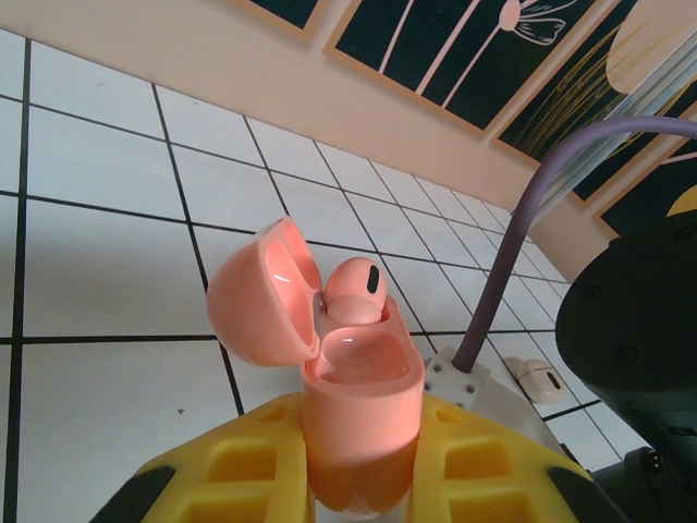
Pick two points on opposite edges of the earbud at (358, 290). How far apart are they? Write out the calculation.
Physical size: about 1.4 cm
Endpoints: (325, 290), (386, 290)
Size in pixels = 386 - 325 = 61 px
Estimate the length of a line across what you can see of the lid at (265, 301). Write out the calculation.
Physical size: about 2.1 cm
Endpoints: (244, 247), (291, 364)
Size in pixels = sqrt((291 - 244)^2 + (364 - 247)^2) = 126 px
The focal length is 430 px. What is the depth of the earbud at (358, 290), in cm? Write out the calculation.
Depth = focal length * physical size / size in pixels = 430 * 1.4 / 61 = 9.9 cm
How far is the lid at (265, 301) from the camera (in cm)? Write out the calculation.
Depth = focal length * physical size / size in pixels = 430 * 2.1 / 126 = 7.2 cm
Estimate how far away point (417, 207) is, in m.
0.602
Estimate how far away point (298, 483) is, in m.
0.060
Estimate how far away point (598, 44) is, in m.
0.632
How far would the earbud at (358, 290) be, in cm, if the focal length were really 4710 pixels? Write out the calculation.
Depth = focal length * physical size / size in pixels = 4710 * 1.4 / 61 = 108.1 cm
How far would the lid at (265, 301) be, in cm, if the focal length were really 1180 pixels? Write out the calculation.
Depth = focal length * physical size / size in pixels = 1180 * 2.1 / 126 = 19.7 cm
